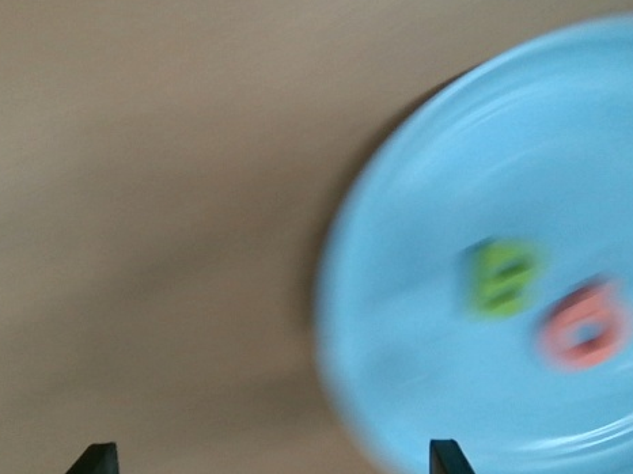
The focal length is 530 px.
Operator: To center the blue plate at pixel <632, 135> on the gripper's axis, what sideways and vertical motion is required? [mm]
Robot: Right: 132 millimetres, up: 102 millimetres
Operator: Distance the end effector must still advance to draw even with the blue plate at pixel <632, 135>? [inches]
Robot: 1.6 inches
